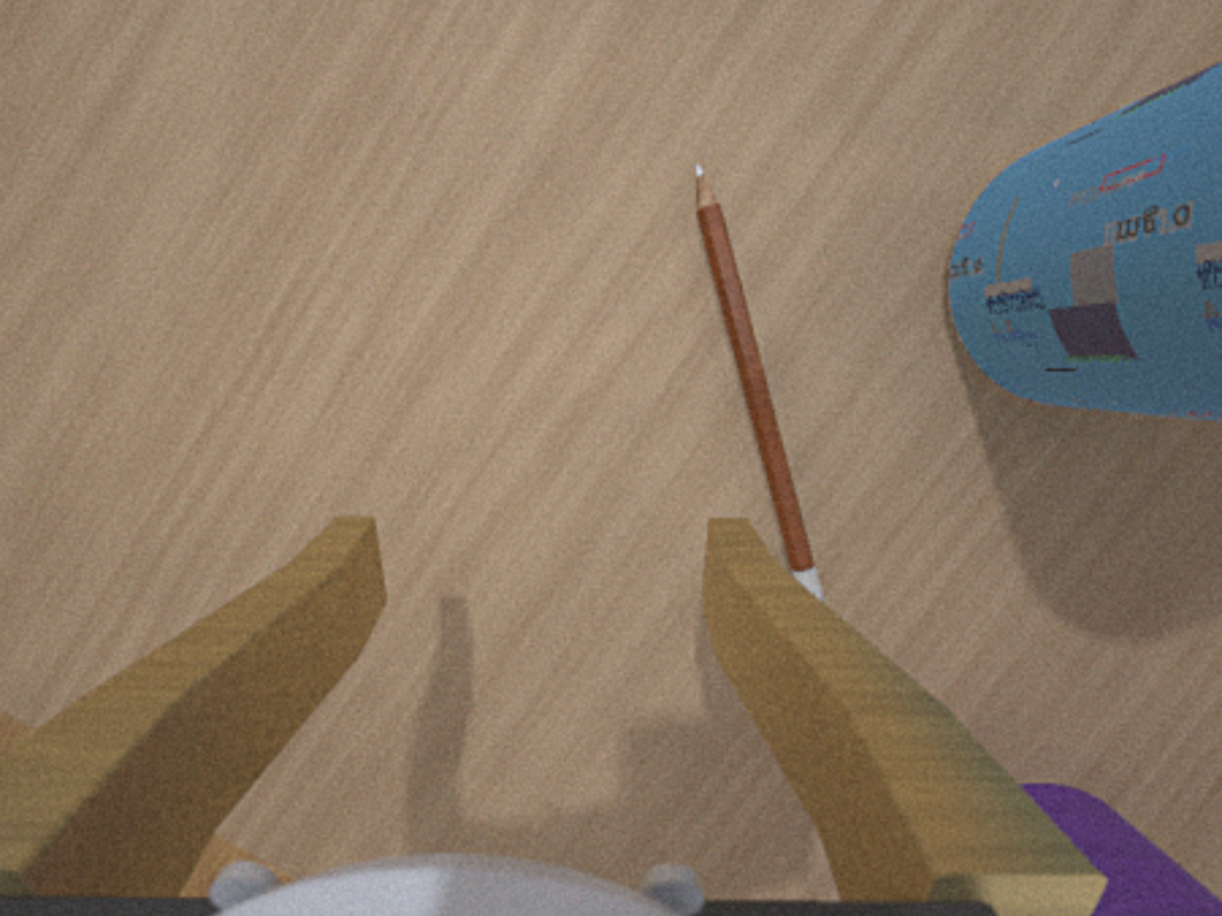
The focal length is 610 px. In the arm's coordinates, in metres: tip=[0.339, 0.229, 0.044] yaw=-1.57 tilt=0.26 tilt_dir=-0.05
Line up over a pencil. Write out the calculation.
Pencil: at (754, 386)
Going straight down, the gripper lands at: (556, 499)
Offset right in the image ≈ 0.056 m
Offset up in the image ≈ 0.035 m
Image right, in the arm's axes = (cos(yaw), sin(yaw)) = (cos(-1.57), sin(-1.57)) = (0.001, -1.000)
Image up, in the arm's axes = (-sin(yaw), cos(yaw)) = (1.000, 0.001)
Move = offset right × image right + offset up × image up = 0.056 × (0.001, -1.000) + 0.035 × (1.000, 0.001) = (0.035, -0.056) m
Target = tip + move = (0.339, 0.229) + (0.035, -0.056) = (0.374, 0.173) m
Distance to move = √(0.035² + (-0.056)²) = 0.066 m
Lined up before moving (within 0.02 m)? 0.066 ≥ 0.02, so no
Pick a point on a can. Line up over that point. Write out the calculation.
Can: at (1142, 256)
Going straight down, the gripper lands at: (556, 499)
Offset right in the image ≈ 0.111 m
Offset up in the image ≈ 0.062 m
Image right, in the arm's axes = (cos(yaw), sin(yaw)) = (cos(-1.57), sin(-1.57)) = (0.001, -1.000)
Image up, in the arm's axes = (-sin(yaw), cos(yaw)) = (1.000, 0.001)
Move = offset right × image right + offset up × image up = 0.111 × (0.001, -1.000) + 0.062 × (1.000, 0.001) = (0.062, -0.111) m
Target = tip + move = (0.339, 0.229) + (0.062, -0.111) = (0.401, 0.118) m
Distance to move = √(0.062² + (-0.111)²) = 0.127 m
Lined up before moving (within 0.02 m)? 0.127 ≥ 0.02, so no
